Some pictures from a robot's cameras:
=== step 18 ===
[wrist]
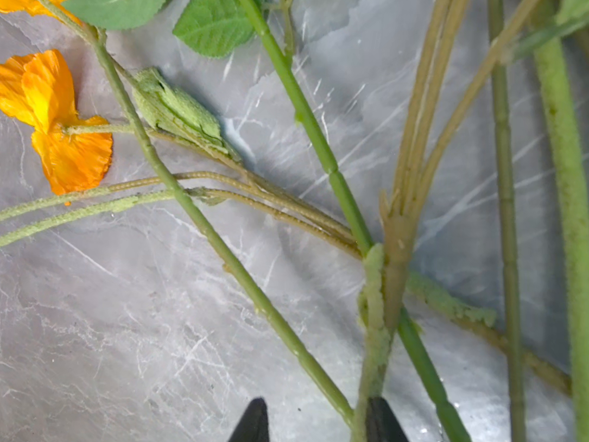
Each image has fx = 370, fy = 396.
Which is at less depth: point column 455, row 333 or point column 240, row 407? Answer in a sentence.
In this photo, of point column 455, row 333 and point column 240, row 407, the one closer to the camera is point column 455, row 333.
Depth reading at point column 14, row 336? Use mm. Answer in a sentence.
The camera is separated from point column 14, row 336 by 279 millimeters.
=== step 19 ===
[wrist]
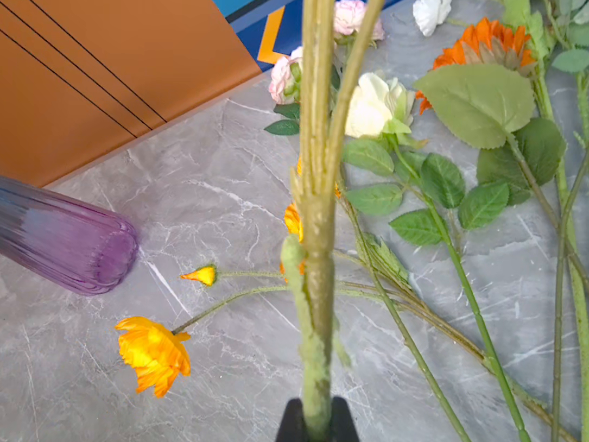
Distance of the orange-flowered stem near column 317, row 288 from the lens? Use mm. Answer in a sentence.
Looking through the camera, the orange-flowered stem near column 317, row 288 is about 75 millimeters away.
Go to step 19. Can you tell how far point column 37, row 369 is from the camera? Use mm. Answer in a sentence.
The distance from the camera to point column 37, row 369 is 512 millimeters.
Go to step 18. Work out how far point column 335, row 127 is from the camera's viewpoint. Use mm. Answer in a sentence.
Along the camera's viewing axis, point column 335, row 127 is 133 millimeters out.
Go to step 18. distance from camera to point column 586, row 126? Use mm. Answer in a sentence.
The distance between the camera and point column 586, row 126 comes out to 93 millimeters.
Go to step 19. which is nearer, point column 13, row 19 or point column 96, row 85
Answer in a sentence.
Of point column 13, row 19 and point column 96, row 85, the shallower in depth is point column 13, row 19.
